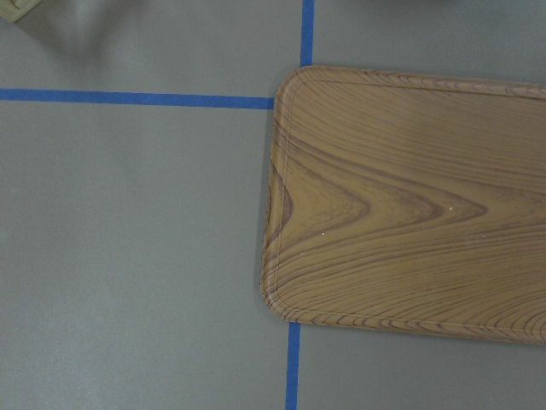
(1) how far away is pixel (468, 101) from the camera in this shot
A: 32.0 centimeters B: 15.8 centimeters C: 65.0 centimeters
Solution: A: 32.0 centimeters
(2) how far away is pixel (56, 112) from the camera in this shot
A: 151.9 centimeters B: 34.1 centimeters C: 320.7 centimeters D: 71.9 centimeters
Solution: B: 34.1 centimeters
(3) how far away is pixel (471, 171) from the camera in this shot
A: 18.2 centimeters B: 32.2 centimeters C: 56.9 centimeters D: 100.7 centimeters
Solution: B: 32.2 centimeters
